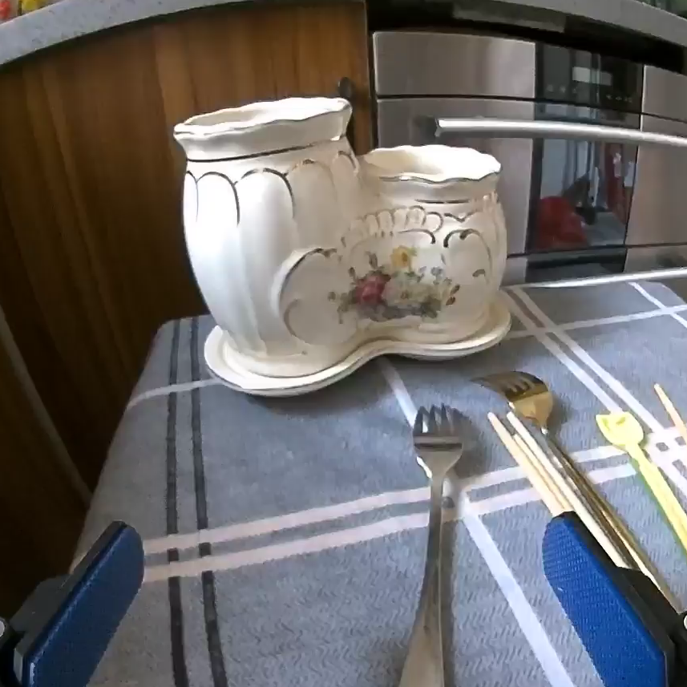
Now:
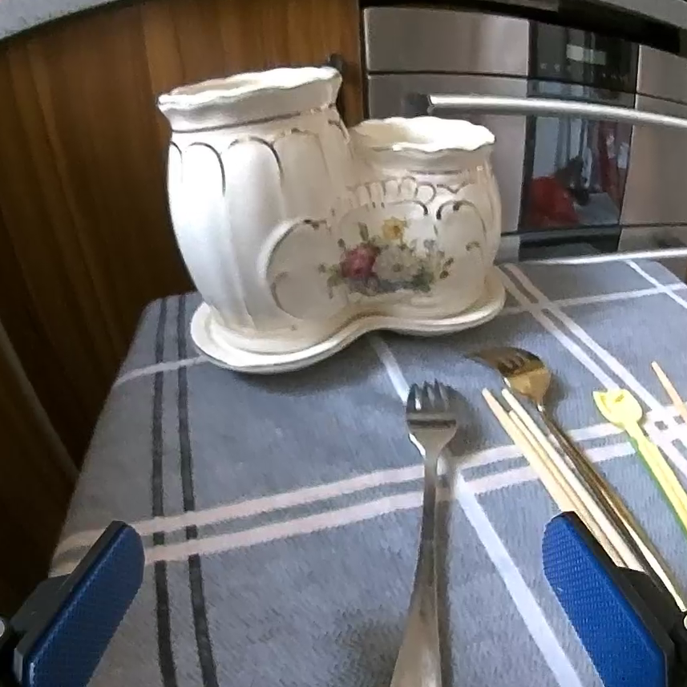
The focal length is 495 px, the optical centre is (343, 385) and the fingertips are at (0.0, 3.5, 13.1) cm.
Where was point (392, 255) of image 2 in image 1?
[400, 282]
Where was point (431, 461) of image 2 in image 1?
[437, 483]
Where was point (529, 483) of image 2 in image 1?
[532, 504]
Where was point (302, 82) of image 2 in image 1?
[314, 113]
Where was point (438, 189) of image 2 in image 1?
[446, 218]
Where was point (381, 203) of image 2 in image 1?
[390, 232]
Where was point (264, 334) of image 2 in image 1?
[276, 359]
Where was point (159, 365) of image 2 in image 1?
[172, 386]
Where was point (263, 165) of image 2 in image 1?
[276, 195]
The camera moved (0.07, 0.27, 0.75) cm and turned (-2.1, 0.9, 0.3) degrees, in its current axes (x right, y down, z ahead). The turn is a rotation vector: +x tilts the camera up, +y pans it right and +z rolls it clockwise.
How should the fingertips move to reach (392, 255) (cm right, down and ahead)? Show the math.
Same point in image 1: (400, 282)
Lens distortion: small
Without the rotation = (400, 282) rotated by (2.1, -0.9, -0.3) degrees = (392, 263)
Shift in y = 263 − 255 = 8 px, too small to triangulate
Estimated depth ≈ 23.3 cm
Right of the camera ≈ 2.4 cm
Down from the camera ≈ -6.3 cm
Offset = (right, down, depth) − fingertips = (2.4, -6.3, 23.3) − (0.0, 3.5, 13.1) = (2.4, -9.8, 10.2) cm
Between the fingers? no
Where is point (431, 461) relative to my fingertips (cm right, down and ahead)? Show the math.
Same point in image 1: (437, 483)
Lens distortion: small
Without the rotation = (437, 483) rotated by (2.1, -0.9, -0.3) degrees = (429, 464)
Shift in y = 464 − 461 = 3 px, too small to triangulate
Estimated depth ≈ 20.3 cm
Right of the camera = (x − centre x) × depth / focal length = (431 − 343) × 20.3 / 495 = 3.6 cm
Down from the camera = (y − centre y) × depth / focal length = (461 − 385) × 20.3 / 495 = 3.1 cm
Offset = (right, down, depth) − fingertips = (3.6, 3.1, 20.3) − (0.0, 3.5, 13.1) = (3.6, -0.4, 7.2) cm
Between the fingers? no
